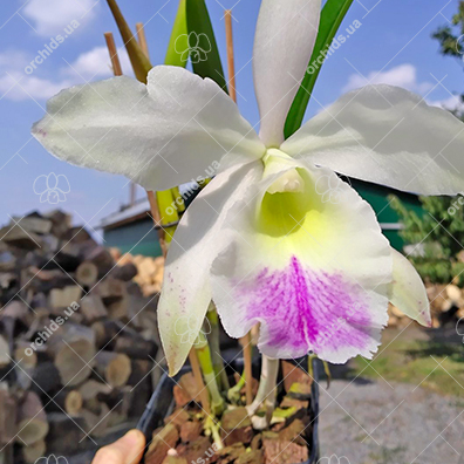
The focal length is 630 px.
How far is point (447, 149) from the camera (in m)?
0.26
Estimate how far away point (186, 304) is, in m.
0.26
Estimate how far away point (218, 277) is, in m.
0.25
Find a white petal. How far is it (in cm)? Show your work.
Position in the image: (150, 129)
Endpoints: (35, 124), (256, 134)
Apparent size = √((256 - 35)² + (134 - 124)²) = 221 px
True size ≈ 8.8 cm
Depth = focal length · true size / apparent size = 630 · 8.8 / 221 = 25.1 cm
